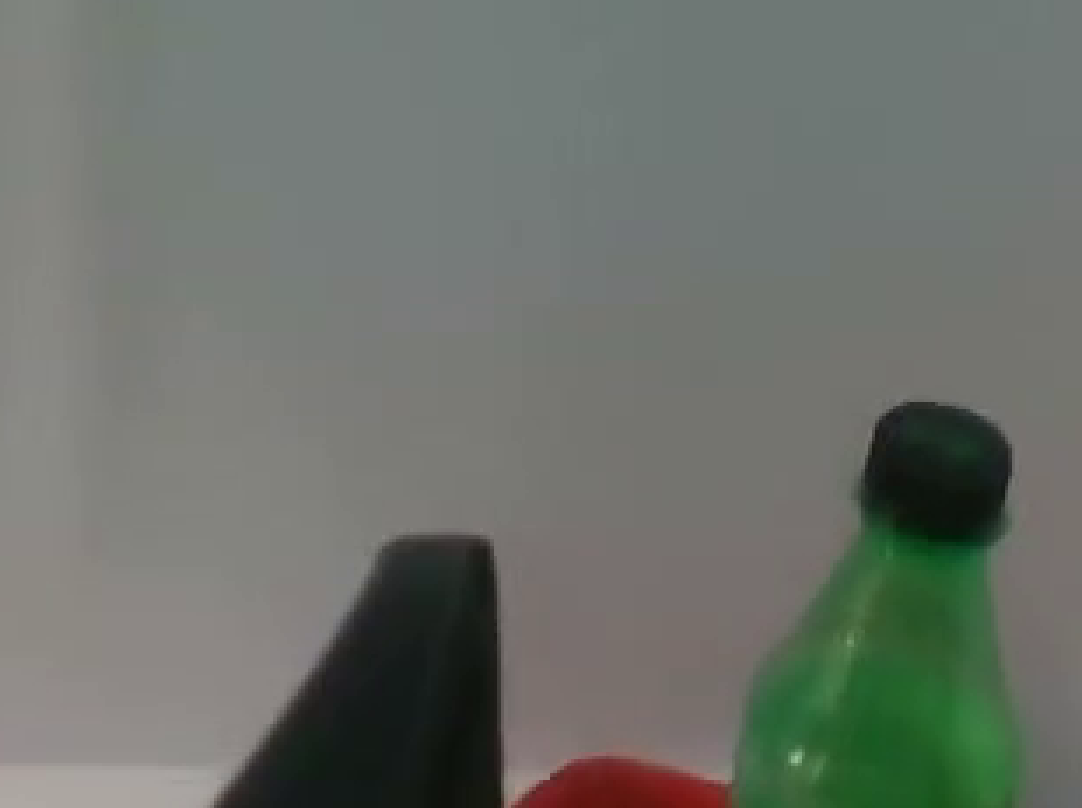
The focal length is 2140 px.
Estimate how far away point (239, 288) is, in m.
0.584
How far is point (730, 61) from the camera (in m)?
0.564
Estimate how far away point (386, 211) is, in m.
0.577
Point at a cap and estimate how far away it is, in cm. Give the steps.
Position in the image: (936, 480)
Opposite edges: (870, 457), (1007, 485)
Span in pixels = √((1007 - 870)² + (485 - 457)²) = 140 px
Real span ≈ 2.8 cm
Depth = focal length · real span / span in pixels = 2140 · 2.8 / 140 = 42.8 cm
